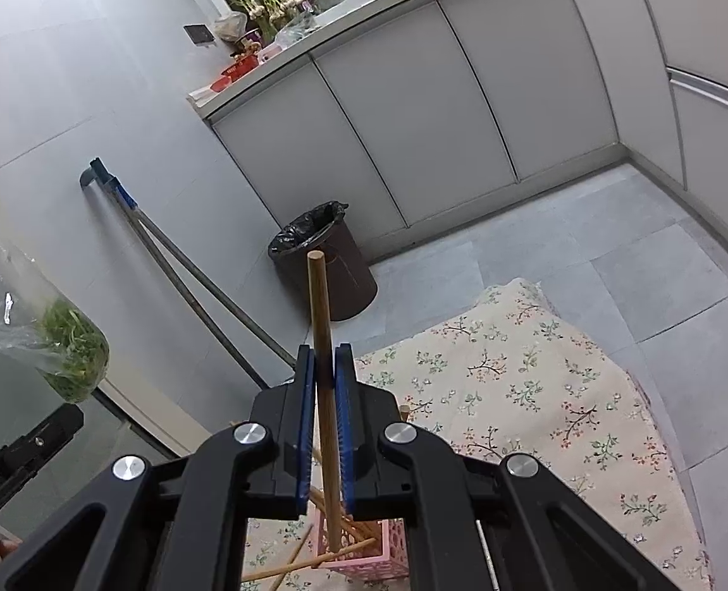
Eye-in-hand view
Operator: If I'm looking through this camera, how far away is the surface at (321, 298)? Use m.
Robot: 0.112 metres
Operator: Let me know the depth of the surface at (433, 297). Use m.
Robot: 1.112 metres
Operator: farther from camera: the surface at (112, 105) or the surface at (515, 365)?
Robot: The surface at (112, 105)
Operator: Can you tell me whether the surface at (457, 352) or the surface at (231, 16) is closer to the camera?
Robot: The surface at (457, 352)
Operator: I'd like the distance from the camera to the surface at (356, 588). Use m.
Robot: 0.346 metres
Operator: The surface at (433, 297) from the surface at (515, 365), distance? Use m.
Robot: 0.639 metres
Operator: How far does the surface at (457, 352) sit from the surface at (356, 588)? Use m.
Robot: 0.343 metres
